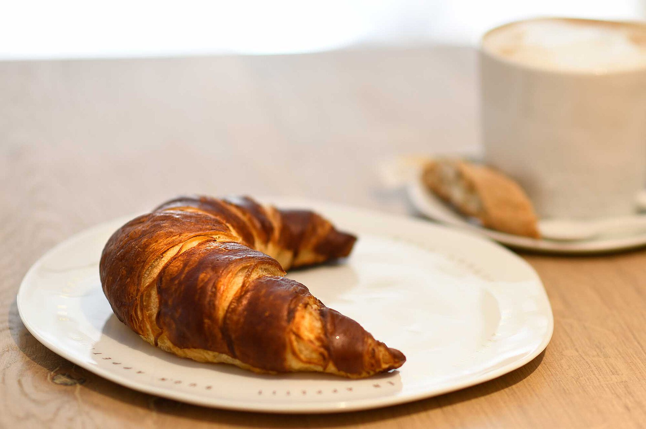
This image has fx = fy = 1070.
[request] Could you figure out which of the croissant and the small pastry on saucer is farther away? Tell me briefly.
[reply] The farther one is the small pastry on saucer.
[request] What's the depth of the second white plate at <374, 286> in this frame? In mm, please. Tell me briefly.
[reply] Looks like 481 mm.
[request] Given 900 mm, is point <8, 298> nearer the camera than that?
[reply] yes
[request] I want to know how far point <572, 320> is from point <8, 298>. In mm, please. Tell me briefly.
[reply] It's about 248 mm.
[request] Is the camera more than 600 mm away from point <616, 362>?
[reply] no
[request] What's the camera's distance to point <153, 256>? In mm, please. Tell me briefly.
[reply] The depth is 421 mm.
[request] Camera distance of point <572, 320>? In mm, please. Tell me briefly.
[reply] 470 mm from the camera.
